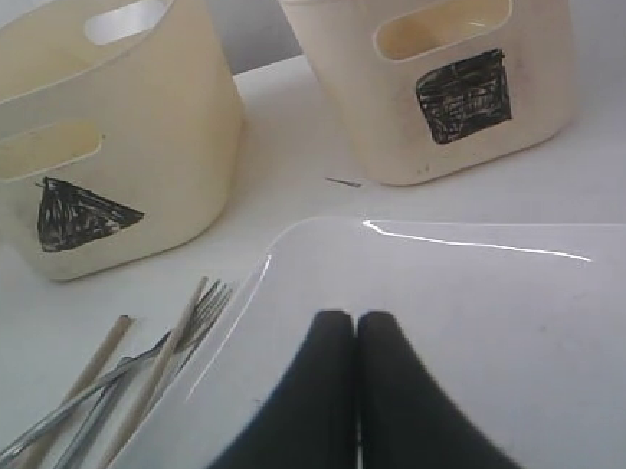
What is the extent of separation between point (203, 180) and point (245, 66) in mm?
327

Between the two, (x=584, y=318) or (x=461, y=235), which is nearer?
(x=584, y=318)

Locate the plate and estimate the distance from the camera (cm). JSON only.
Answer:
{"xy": [534, 330], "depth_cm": 33.2}

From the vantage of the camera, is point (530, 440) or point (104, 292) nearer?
point (530, 440)

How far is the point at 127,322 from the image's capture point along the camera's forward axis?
0.46 metres

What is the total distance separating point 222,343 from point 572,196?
0.21 metres

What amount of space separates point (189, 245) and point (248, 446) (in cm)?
43.3

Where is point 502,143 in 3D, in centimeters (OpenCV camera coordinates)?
(11.7, -5.6, 43.0)

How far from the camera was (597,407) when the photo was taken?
0.958 ft

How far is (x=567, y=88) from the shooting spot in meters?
0.42

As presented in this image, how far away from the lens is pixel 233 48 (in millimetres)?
770

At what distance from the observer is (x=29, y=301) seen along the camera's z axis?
0.52 metres

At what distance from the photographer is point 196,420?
0.37m

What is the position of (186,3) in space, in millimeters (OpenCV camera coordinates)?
(-89, -162, 490)

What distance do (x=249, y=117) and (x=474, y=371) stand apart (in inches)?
14.82

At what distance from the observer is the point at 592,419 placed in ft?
0.95

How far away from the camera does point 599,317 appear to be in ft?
1.06

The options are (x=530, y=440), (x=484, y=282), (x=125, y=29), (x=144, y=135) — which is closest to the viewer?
(x=530, y=440)
